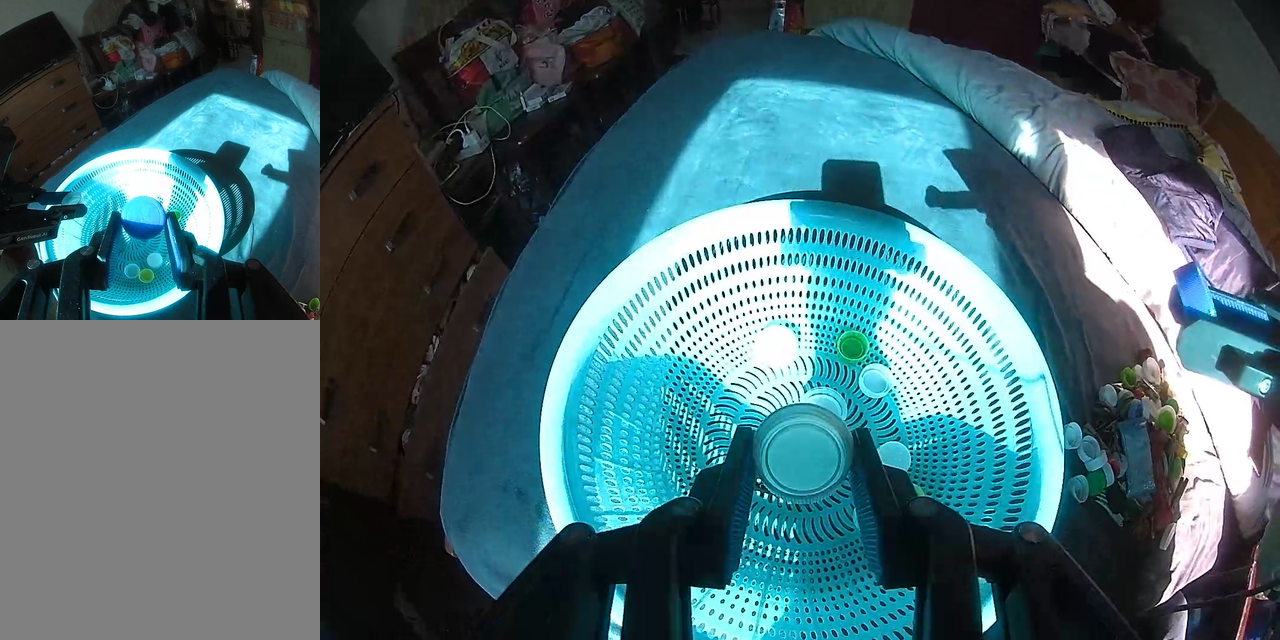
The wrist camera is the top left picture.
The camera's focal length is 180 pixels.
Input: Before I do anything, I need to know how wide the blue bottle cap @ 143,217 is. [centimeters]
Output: 2.8 centimetres
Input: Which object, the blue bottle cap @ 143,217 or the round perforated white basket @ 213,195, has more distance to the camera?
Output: the round perforated white basket
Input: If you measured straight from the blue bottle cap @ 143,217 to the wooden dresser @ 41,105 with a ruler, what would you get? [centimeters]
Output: 113.1 centimetres
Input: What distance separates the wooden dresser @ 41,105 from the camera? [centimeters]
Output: 93.8 centimetres
